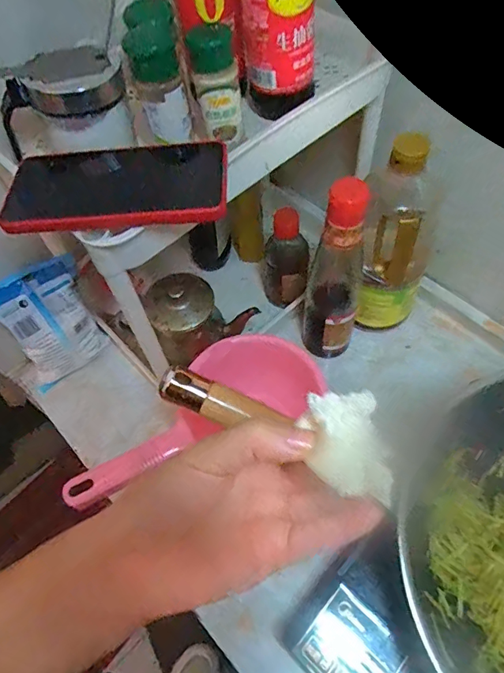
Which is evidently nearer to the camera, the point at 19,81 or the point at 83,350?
the point at 19,81

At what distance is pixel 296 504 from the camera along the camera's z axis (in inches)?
9.21

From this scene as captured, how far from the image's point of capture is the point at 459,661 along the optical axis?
35.1 cm

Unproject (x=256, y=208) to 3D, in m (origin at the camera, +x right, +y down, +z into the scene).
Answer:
(0.007, -0.185, 0.659)

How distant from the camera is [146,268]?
24.85 inches

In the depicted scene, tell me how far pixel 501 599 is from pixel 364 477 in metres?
0.283

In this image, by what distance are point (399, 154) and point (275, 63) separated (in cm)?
14.0

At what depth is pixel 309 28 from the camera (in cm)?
38.1

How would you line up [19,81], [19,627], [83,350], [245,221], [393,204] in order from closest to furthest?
[19,627], [19,81], [393,204], [83,350], [245,221]

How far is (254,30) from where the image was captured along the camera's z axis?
0.383 meters

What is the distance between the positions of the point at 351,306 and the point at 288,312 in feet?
0.352

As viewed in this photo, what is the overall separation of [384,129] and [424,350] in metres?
0.277

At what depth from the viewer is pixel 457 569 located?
391mm

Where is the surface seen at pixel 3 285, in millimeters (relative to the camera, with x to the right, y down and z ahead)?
(-270, -55, 495)

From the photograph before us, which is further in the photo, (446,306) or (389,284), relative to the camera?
(446,306)

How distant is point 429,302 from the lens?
59.8cm

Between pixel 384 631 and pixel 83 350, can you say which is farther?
pixel 83 350

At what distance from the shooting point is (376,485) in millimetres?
196

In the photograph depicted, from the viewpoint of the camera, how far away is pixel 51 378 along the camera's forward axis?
0.584m

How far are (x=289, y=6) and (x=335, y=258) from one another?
22.5cm

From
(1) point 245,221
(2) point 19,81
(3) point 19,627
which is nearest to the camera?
(3) point 19,627

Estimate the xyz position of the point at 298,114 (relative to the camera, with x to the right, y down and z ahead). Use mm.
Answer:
(39, -185, 381)

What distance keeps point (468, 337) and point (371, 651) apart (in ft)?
1.238
